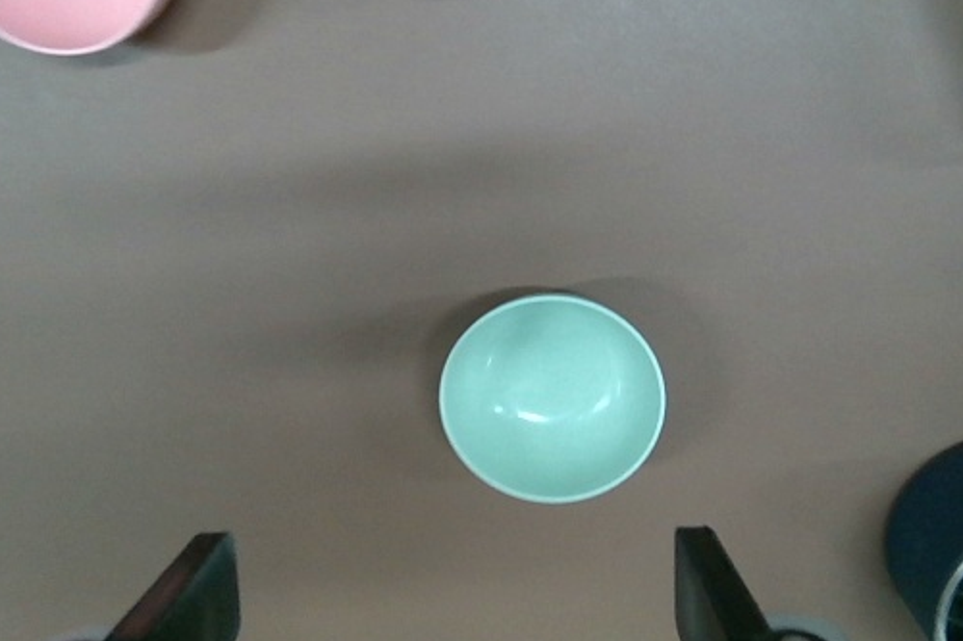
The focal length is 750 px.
Input: In this image, is the sage green bowl at column 553, row 395 narrower than 0.056 meters? True or false?
Output: False.
